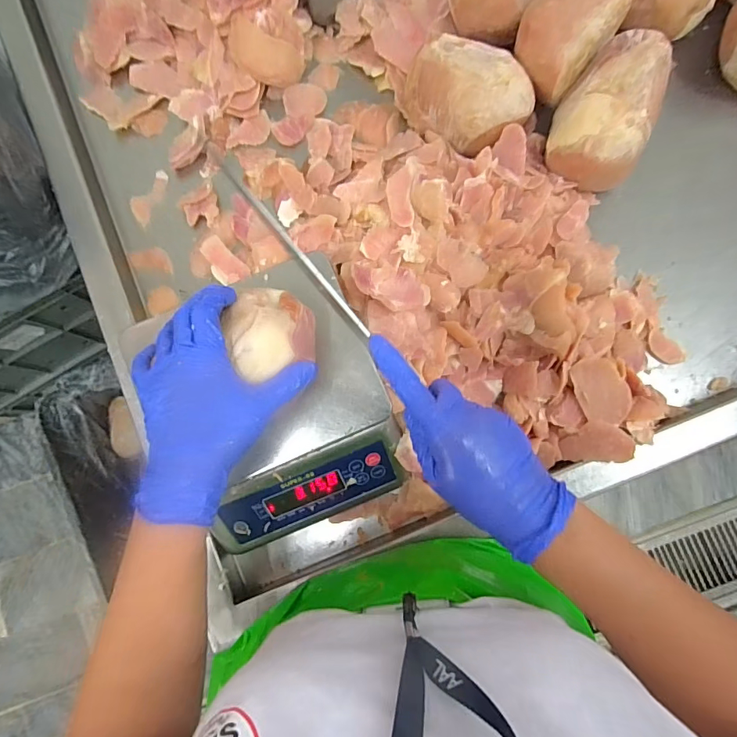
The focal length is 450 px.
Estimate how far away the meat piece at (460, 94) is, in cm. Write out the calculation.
Edge pixels: (416, 57), (529, 119)
Physical size ≈ 15.1 cm
Size in the image = sqrt((529 - 416)^2 + (119 - 57)^2) = 129 px
Distance from the camera = focal length * physical size / size in the image = 450 * 15.1 / 129 = 52.7 cm
